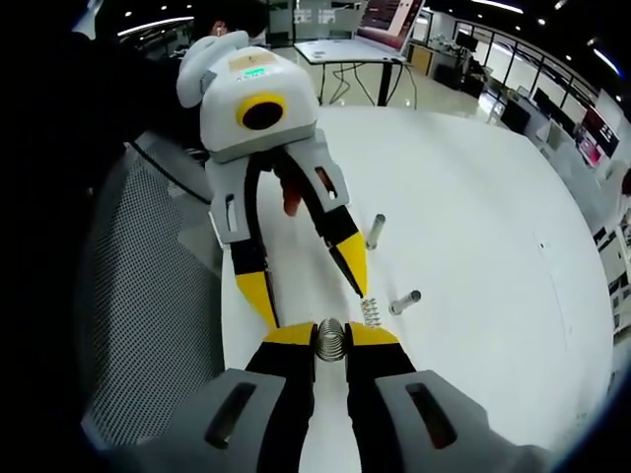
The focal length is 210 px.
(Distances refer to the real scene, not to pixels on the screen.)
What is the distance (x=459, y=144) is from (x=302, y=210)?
44.1cm

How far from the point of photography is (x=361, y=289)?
5.87 inches

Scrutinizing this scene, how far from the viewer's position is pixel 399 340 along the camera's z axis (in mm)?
198

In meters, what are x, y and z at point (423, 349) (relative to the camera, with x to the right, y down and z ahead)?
(0.113, 0.130, 0.190)

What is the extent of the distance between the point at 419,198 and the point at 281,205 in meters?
0.216

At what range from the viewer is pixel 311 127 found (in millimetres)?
119

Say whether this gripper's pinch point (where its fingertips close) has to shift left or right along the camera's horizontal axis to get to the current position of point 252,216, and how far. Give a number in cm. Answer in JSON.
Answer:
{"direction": "left", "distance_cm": 5.4}

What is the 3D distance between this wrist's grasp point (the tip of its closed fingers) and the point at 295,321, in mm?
99

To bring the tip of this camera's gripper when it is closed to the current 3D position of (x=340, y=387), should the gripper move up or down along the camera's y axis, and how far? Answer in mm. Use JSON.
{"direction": "down", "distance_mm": 96}

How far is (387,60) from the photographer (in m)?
0.382

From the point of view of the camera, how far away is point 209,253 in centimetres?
26.0

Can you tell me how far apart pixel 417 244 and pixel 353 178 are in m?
0.146

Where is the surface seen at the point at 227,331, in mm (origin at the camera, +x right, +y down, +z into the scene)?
(-110, 111, 202)

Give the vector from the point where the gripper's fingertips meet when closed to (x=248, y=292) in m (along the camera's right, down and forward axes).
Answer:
(-0.054, -0.023, 0.004)

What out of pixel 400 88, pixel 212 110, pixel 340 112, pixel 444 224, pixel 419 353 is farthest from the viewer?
pixel 400 88

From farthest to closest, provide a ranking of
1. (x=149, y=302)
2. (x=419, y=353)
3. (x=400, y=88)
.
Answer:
(x=400, y=88), (x=419, y=353), (x=149, y=302)

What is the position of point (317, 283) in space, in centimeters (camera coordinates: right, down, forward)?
(-0.6, 5.6, 23.6)

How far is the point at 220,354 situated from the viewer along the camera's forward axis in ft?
0.725

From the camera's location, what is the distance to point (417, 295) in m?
0.168

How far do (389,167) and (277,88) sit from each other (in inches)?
12.08

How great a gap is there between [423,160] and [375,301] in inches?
11.77

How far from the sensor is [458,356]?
0.179 metres

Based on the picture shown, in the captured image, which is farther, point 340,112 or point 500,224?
point 340,112

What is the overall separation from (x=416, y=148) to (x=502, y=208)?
225 mm

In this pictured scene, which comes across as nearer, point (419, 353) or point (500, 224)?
point (419, 353)

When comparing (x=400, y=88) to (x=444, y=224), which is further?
(x=400, y=88)

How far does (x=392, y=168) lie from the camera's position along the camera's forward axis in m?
0.345
